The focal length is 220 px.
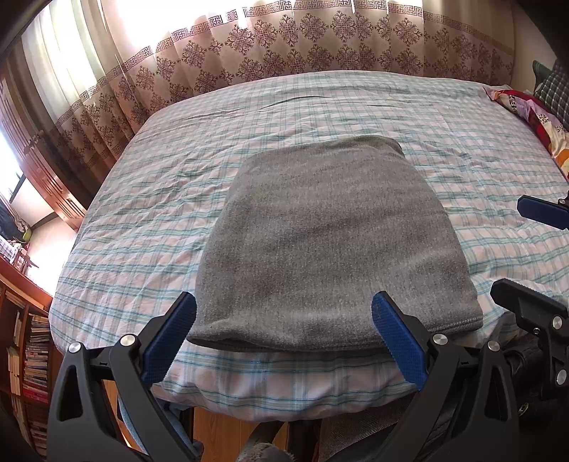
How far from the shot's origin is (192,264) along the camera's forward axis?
0.813ft

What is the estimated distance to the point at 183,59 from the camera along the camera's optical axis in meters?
0.635

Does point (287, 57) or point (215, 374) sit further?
point (287, 57)

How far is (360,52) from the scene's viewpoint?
0.651 m

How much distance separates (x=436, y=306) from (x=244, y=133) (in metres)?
0.452

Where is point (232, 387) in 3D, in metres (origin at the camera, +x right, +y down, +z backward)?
(-0.041, 0.130, -0.147)

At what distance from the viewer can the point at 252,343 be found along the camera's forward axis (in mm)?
147

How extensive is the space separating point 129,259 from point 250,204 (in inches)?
8.38

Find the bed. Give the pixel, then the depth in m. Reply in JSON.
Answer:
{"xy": [142, 220], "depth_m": 0.333}

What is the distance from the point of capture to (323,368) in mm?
146

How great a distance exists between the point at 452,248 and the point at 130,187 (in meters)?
0.562

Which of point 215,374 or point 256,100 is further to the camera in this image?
point 256,100

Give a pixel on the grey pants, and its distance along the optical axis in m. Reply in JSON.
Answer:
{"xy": [327, 242], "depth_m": 0.186}

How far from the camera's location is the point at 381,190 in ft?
0.683

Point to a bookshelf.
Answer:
(25, 355)

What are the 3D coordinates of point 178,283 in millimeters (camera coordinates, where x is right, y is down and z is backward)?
(-121, 59, -232)

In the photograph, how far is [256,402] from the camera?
0.461ft

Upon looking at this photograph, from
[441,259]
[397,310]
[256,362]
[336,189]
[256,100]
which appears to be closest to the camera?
[397,310]

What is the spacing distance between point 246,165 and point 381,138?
0.200m

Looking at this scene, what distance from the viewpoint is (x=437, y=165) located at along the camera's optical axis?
29.0 centimetres
